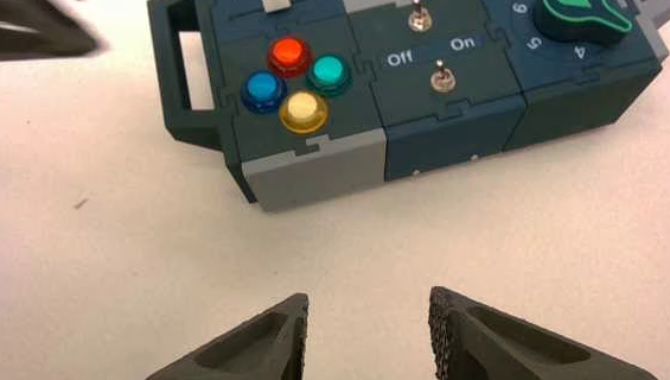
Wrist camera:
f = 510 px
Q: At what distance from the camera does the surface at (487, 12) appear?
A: 0.367 metres
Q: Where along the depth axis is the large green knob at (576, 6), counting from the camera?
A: 0.340 metres
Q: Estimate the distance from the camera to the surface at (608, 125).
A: 0.422 metres
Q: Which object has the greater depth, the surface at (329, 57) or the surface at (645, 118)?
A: the surface at (645, 118)
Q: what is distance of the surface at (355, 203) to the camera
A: 0.412 metres
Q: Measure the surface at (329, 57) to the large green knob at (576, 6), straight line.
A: 0.169 metres
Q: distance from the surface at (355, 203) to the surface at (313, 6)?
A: 0.154 metres
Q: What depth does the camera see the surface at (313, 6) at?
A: 0.382 metres
